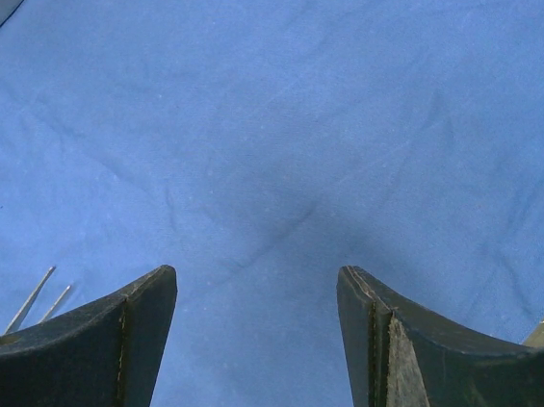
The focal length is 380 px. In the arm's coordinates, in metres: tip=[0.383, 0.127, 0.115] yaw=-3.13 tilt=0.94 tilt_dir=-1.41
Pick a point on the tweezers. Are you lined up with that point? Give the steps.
Tweezers: pixel (23, 313)
Where the gripper would land if lowered vertically: (288, 262)
Offset right in the picture ≈ -0.192 m
Offset up in the picture ≈ -0.038 m
Picture right, in the arm's axes = (cos(yaw), sin(yaw)) = (cos(-3.13), sin(-3.13)) = (-1.000, -0.012)
Picture up, in the arm's axes = (-sin(yaw), cos(yaw)) = (0.012, -1.000)
Move = offset right * picture right + offset up * picture up = -0.192 * (-1.000, -0.012) + (-0.038) * (0.012, -1.000) = (0.192, 0.040) m
Goal = tip + move = (0.383, 0.127) + (0.192, 0.040) = (0.575, 0.167) m
Length of the move = sqrt(0.192^2 + 0.040^2) = 0.196 m
Lined up (within 0.02 m)? 0.196 >= 0.02, so no
